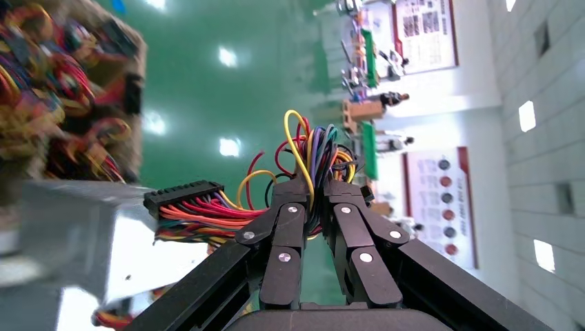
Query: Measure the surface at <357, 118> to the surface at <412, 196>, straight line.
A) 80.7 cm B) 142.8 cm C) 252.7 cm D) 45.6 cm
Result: B) 142.8 cm
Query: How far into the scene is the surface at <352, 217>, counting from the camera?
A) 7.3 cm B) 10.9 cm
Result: B) 10.9 cm
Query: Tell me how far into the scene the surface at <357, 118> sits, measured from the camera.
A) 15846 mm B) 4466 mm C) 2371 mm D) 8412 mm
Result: B) 4466 mm
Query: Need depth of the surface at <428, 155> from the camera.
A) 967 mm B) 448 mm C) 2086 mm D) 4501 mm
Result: D) 4501 mm
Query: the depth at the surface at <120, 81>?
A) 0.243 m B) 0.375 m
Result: B) 0.375 m
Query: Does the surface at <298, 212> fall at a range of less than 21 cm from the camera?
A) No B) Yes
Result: B) Yes
